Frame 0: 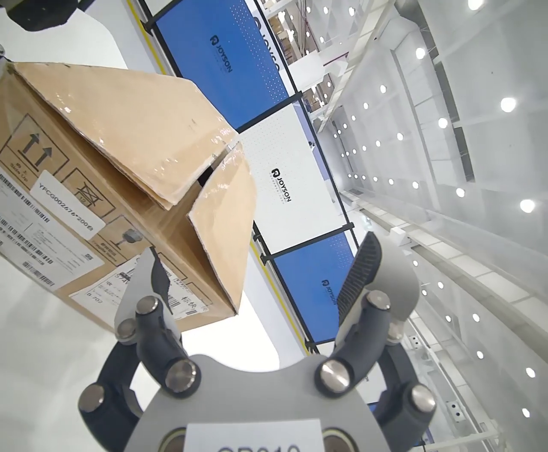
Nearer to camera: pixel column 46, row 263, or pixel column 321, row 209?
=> Pixel column 46, row 263
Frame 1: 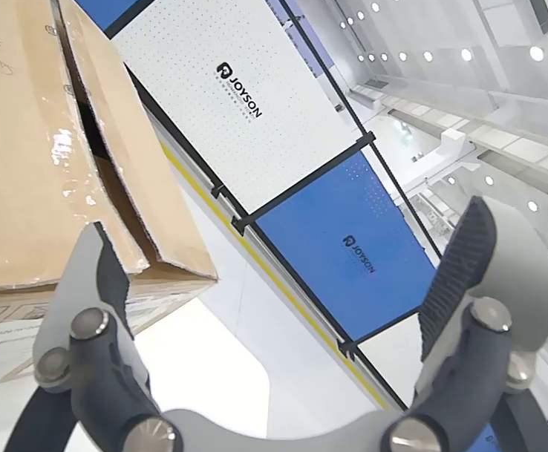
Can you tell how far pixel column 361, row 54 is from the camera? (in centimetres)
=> 880 centimetres
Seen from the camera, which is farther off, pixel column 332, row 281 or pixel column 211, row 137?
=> Pixel column 332, row 281
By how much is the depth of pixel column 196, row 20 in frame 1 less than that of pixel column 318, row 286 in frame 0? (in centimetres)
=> 58 centimetres
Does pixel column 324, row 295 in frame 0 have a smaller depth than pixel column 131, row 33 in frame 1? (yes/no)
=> No
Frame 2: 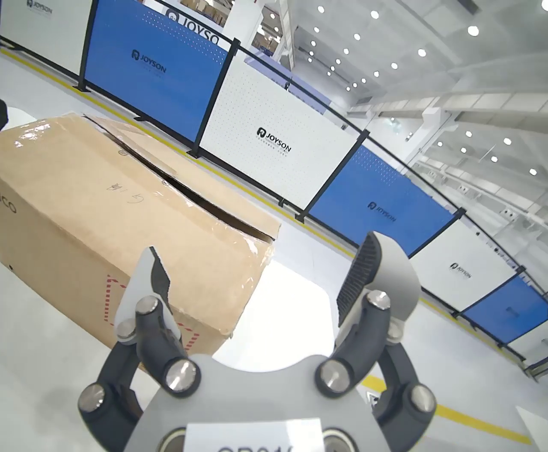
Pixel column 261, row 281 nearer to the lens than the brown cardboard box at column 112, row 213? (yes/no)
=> No
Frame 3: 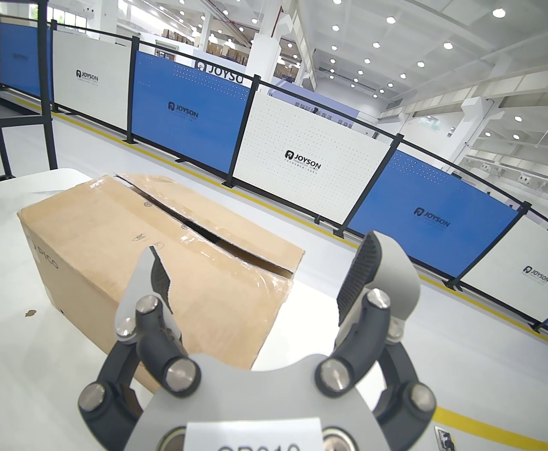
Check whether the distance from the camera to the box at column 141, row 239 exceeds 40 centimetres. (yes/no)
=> No
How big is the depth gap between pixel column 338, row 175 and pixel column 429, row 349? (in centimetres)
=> 81 centimetres
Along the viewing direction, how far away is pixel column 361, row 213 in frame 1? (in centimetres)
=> 259 centimetres
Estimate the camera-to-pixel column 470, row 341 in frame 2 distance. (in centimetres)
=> 258 centimetres
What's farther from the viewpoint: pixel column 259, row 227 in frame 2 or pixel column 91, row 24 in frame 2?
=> Pixel column 91, row 24 in frame 2
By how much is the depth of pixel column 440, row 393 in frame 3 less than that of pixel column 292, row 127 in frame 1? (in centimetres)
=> 123 centimetres
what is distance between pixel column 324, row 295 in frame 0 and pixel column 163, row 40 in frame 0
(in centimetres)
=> 348 centimetres
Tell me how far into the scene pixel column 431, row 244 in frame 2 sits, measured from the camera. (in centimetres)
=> 249 centimetres
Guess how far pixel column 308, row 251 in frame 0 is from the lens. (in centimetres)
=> 254 centimetres
